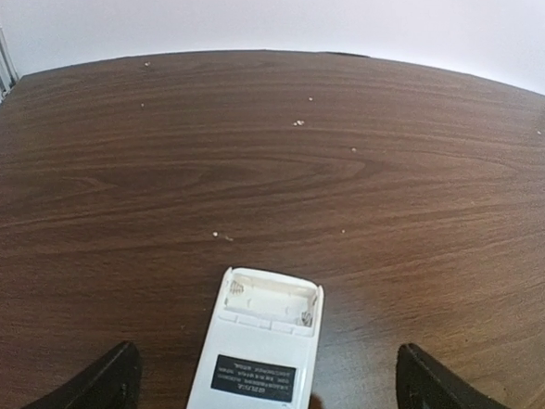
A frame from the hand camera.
### What's the approach distance from the fingertips to the black label at (241,377), in inches? Leave out the unit.
0.7

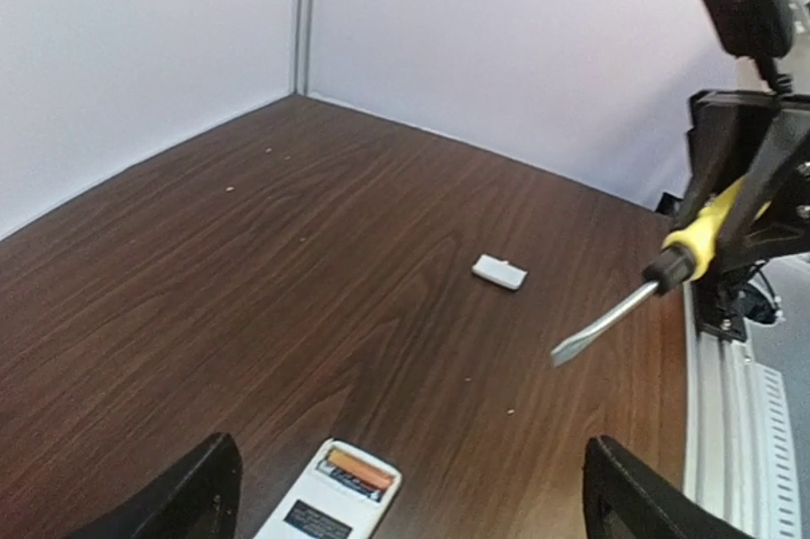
### What's the approach distance from the fingertips to the screwdriver at (687,252), in inches? Leave out the unit.
2.4

